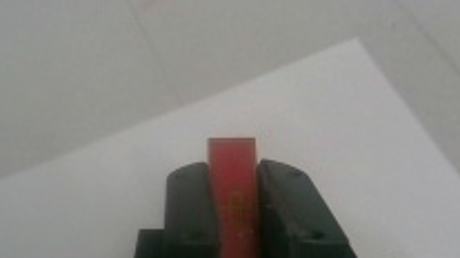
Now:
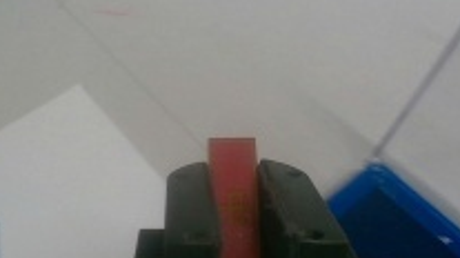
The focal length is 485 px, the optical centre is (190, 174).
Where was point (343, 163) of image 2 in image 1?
out of view
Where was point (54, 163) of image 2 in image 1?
[319, 150]
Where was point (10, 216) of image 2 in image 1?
hidden
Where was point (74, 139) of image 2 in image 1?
[347, 119]
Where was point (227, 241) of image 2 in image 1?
on the gripper
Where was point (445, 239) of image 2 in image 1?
out of view
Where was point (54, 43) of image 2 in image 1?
out of view
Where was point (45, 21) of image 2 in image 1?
out of view
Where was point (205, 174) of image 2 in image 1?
on the gripper
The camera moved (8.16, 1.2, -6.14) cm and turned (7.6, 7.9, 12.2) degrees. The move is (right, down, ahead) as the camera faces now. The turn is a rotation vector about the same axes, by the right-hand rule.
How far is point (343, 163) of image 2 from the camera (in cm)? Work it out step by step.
In image 1: out of view, so can't triangulate
Depth by eye ≈ 21.3 cm
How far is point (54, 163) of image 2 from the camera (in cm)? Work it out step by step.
In image 1: (319, 150)
Lens distortion: small
Without the rotation = (319, 150) rotated by (-7.6, -7.9, -12.2) degrees = (249, 195)
Parallax in x = 249 - 54 = 195 px
Pixels from centre = 249 - 190 = 59 px
Depth = (focal length × move right - pixels from centre × move ahead) / parallax = (485 × 8.16 - 59 × (-6.14)) / 195 = (3957.6 - (-362.26)) / 195 = 4319.86 / 195 = 22.2 cm
